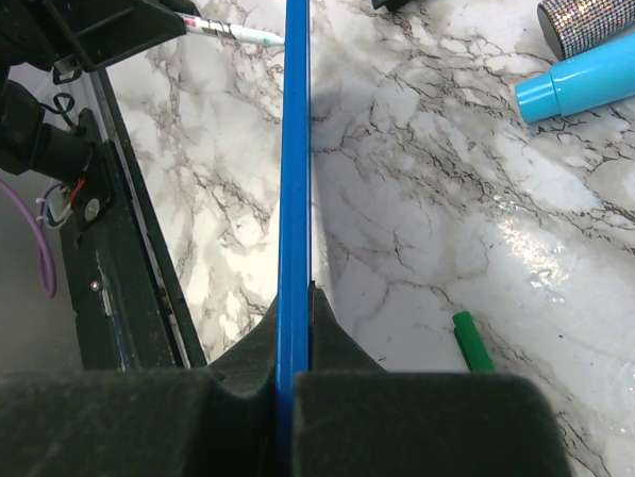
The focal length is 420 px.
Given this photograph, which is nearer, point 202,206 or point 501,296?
point 501,296

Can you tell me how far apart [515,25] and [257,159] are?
0.761 feet

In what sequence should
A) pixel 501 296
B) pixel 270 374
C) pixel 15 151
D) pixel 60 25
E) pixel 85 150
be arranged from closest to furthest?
pixel 270 374 < pixel 501 296 < pixel 60 25 < pixel 15 151 < pixel 85 150

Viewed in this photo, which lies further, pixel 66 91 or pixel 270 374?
pixel 66 91

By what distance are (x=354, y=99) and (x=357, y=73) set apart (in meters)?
0.025

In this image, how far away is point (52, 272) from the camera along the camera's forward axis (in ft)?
1.751

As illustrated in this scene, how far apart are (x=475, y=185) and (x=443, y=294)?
7.5cm

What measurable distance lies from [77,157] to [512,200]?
0.507 metres

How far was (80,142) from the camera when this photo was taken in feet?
1.756

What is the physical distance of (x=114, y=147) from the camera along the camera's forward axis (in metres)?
0.539

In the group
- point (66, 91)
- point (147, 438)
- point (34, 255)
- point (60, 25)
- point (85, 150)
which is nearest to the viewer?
point (147, 438)

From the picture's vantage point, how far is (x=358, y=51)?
36.0 cm

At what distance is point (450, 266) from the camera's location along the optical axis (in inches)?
10.61

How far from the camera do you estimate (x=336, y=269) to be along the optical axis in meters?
0.314

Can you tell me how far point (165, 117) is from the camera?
1.633ft

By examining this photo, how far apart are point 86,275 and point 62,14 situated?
309mm

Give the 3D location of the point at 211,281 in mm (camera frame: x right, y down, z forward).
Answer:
(-97, 39, 382)

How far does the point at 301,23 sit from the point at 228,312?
287 mm

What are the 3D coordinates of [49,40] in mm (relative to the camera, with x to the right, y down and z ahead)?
(-180, -132, 280)

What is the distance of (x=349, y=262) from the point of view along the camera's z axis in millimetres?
310

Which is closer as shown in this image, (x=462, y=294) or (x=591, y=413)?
(x=591, y=413)

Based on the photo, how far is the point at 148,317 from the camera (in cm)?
41.1

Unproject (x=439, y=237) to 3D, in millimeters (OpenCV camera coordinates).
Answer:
(82, 0, 279)
